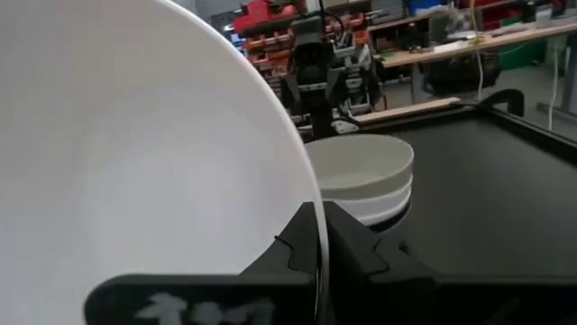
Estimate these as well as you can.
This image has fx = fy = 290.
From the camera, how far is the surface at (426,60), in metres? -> I'd estimate 2.297 m.
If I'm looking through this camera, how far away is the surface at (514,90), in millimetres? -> I'd estimate 671 mm.
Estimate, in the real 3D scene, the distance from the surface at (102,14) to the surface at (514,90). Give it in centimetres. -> Roughly 82.4 cm.
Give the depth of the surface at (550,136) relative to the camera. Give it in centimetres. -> Around 50.9 cm.
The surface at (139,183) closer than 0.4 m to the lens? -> Yep.
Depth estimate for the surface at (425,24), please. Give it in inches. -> The depth is 115.1 in.
